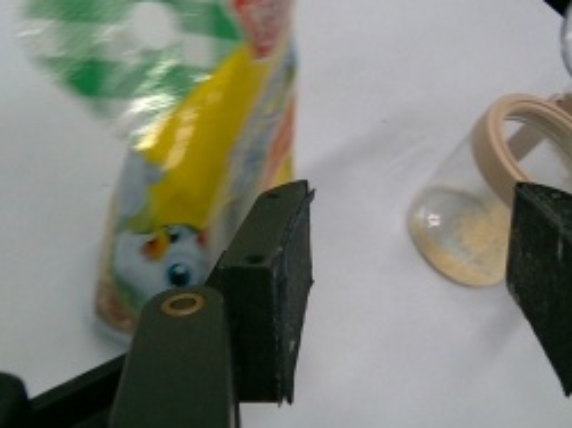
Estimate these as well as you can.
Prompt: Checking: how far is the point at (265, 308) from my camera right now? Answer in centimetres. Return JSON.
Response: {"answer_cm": 7.5}

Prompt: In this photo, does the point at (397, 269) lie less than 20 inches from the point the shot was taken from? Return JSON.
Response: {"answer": true}

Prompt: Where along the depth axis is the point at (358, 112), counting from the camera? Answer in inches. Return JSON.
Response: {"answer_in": 13.8}

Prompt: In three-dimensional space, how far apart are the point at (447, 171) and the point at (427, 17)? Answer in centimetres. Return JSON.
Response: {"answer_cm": 22.6}

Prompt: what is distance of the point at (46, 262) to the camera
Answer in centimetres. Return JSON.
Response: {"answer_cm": 24.4}

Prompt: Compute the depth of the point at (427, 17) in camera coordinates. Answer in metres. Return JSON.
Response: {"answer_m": 0.440}

